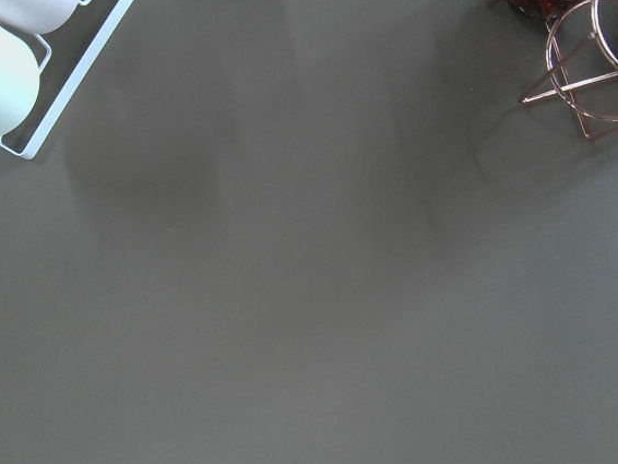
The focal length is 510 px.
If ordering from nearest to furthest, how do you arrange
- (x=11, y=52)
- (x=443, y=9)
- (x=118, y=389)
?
(x=11, y=52) → (x=118, y=389) → (x=443, y=9)

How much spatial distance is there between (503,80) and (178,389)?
1.139 feet

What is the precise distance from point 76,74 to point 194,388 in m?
0.263

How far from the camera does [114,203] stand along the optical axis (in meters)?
0.398

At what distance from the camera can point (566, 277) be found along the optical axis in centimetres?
38.6

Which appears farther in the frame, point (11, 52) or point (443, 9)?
point (443, 9)

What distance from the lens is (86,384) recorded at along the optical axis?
38.5 cm

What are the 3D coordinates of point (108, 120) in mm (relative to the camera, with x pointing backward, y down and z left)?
(-405, -89, 160)

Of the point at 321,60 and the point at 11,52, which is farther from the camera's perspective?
the point at 321,60

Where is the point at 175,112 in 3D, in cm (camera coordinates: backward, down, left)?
(-40.4, -9.5, 10.6)

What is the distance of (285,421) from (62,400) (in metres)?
0.172

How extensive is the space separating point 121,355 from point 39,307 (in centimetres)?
7.5

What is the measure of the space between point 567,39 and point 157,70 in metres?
0.325

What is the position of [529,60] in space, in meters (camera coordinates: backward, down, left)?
(-0.404, -0.134, -0.172)

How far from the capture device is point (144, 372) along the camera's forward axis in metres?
0.385

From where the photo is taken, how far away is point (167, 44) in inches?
16.14

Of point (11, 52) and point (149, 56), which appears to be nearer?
point (11, 52)

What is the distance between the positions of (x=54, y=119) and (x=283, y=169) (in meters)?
0.188

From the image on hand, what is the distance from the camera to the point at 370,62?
0.406m

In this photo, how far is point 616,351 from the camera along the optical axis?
0.380 m

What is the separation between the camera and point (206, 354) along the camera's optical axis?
386 mm

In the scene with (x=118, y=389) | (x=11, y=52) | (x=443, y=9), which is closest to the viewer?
(x=11, y=52)

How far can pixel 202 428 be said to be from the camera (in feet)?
1.247
